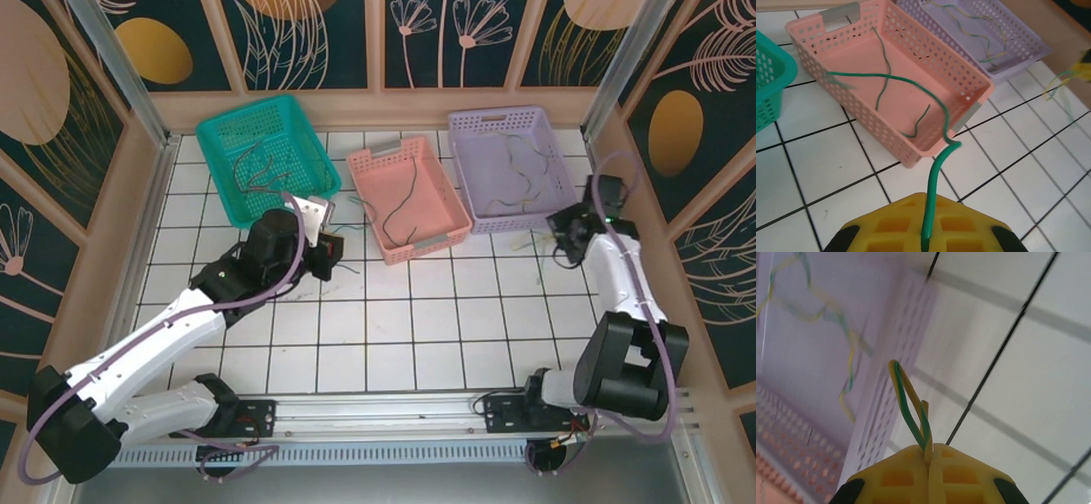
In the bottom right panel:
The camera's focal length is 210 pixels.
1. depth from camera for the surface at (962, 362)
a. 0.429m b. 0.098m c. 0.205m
c
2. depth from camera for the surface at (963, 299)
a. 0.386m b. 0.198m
b
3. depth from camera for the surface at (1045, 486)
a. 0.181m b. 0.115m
a
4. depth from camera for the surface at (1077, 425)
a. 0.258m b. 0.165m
b
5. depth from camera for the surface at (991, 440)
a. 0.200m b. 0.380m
a
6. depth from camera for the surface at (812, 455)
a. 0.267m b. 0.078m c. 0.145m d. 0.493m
a
